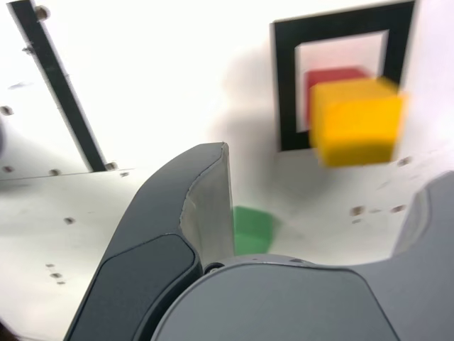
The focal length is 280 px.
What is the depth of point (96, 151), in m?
0.27
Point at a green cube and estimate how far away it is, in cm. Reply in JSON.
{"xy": [252, 230], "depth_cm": 29.6}
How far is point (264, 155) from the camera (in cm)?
25.6
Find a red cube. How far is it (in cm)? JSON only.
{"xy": [334, 76], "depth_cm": 19.6}
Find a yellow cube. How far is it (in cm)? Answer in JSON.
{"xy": [355, 121], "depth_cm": 15.0}
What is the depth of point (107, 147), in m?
0.26
